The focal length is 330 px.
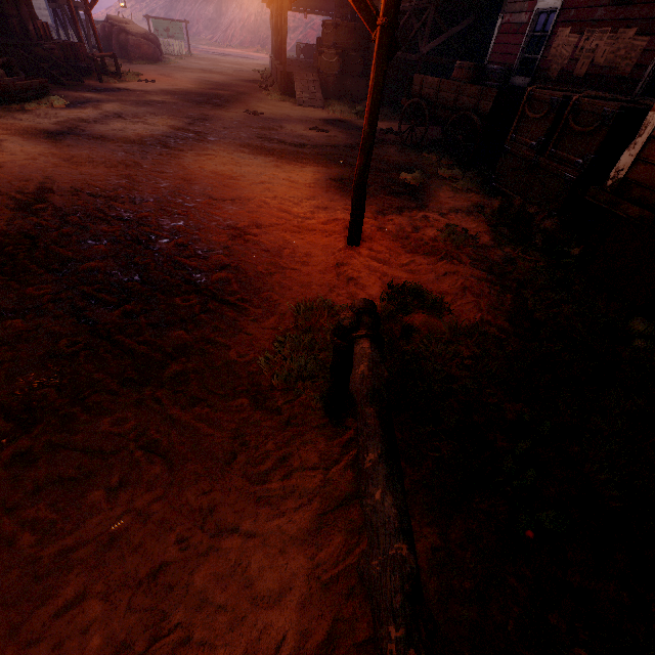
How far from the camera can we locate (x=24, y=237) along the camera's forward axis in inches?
154

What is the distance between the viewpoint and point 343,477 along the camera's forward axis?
208cm

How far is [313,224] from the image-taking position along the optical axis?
16.2 ft

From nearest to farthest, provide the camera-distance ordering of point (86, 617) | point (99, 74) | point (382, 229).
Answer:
point (86, 617) → point (382, 229) → point (99, 74)

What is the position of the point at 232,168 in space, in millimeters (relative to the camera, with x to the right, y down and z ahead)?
(-1892, -3181, 6547)

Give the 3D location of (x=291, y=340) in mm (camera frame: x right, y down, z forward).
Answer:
(-315, 111, 2838)

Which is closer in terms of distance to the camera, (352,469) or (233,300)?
(352,469)

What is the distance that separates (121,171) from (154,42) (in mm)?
23037

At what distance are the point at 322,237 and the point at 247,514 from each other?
11.8 ft

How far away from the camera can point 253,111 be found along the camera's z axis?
1112cm

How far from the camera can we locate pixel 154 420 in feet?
7.45

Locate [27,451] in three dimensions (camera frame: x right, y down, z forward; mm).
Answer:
(-1872, 775, 2041)

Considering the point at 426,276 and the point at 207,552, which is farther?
the point at 426,276

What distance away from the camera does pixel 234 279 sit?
3658 millimetres

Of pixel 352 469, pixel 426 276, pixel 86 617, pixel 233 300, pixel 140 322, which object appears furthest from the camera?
pixel 426 276

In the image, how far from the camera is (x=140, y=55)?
66.7ft

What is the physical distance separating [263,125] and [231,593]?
36.9 feet

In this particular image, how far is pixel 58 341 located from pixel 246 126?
29.9ft

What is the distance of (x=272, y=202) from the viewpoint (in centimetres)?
540

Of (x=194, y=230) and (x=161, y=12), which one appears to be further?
(x=161, y=12)

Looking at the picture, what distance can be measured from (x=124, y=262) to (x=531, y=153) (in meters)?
6.90

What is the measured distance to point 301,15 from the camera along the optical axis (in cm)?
4578

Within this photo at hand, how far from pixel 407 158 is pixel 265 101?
8103mm
